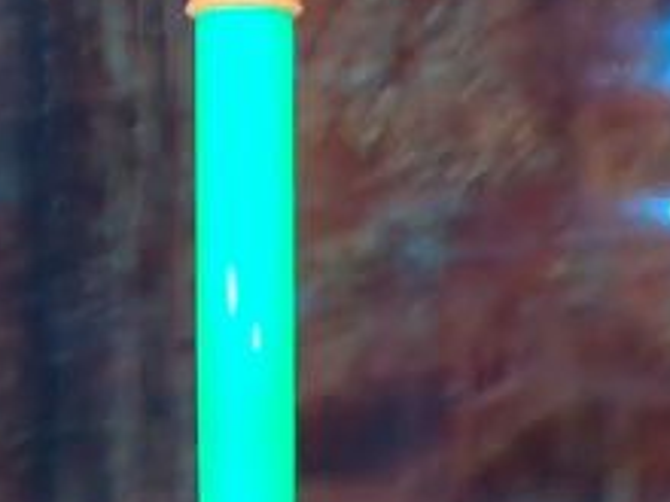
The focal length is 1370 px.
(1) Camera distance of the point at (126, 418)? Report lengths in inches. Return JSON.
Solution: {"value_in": 15.6}
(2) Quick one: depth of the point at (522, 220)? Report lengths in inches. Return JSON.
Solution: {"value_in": 15.5}
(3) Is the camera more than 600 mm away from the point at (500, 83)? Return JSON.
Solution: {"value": false}
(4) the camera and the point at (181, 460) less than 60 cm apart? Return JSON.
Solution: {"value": true}
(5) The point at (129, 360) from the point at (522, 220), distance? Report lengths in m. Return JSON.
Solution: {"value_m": 0.119}
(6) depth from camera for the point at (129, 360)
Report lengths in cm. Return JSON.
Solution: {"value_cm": 39.3}
